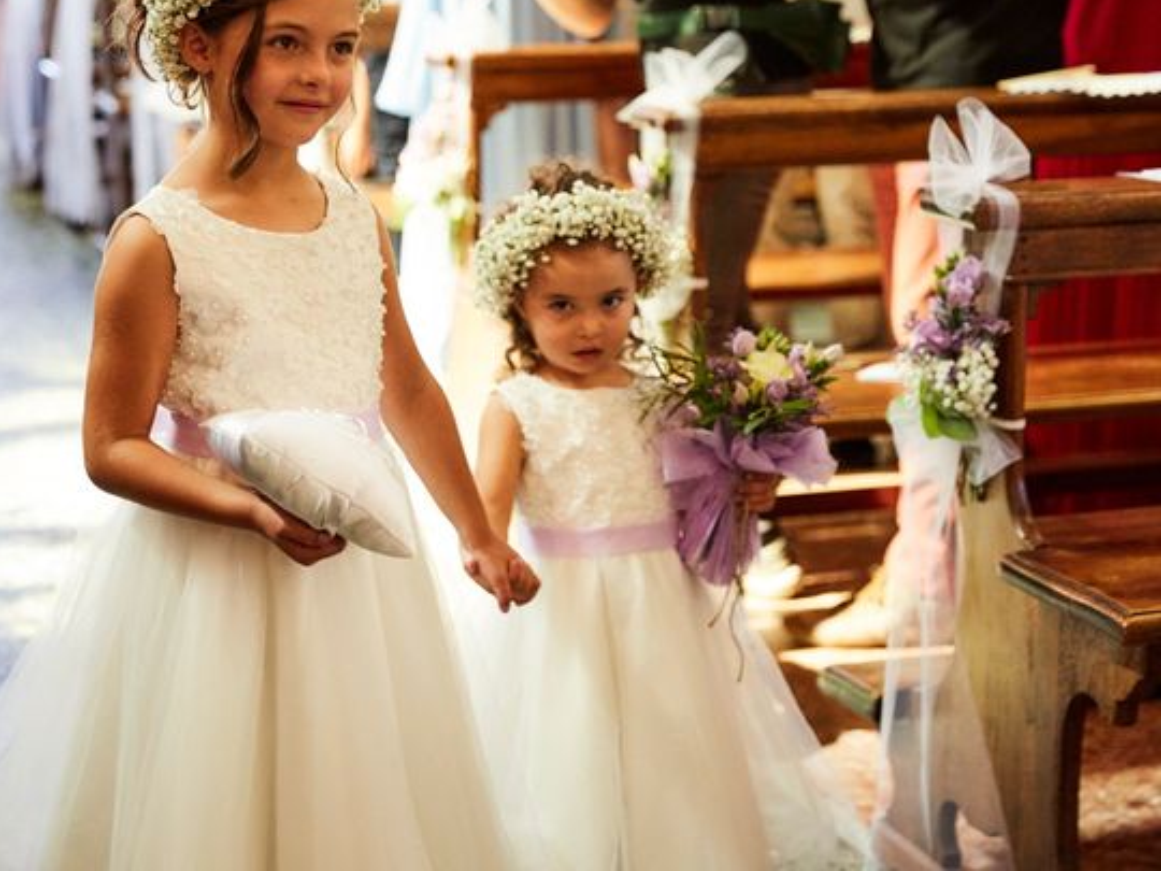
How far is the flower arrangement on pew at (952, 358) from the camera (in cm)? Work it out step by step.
Endpoints: (963, 251), (940, 438)
Real size ≈ 28.4 cm
Size in the image = sqrt((963 - 940)^2 + (438 - 251)^2) = 188 px
Focal length ≈ 2180 px
Depth = focal length * real size / size in the image = 2180 * 28.4 / 188 = 329.3 cm
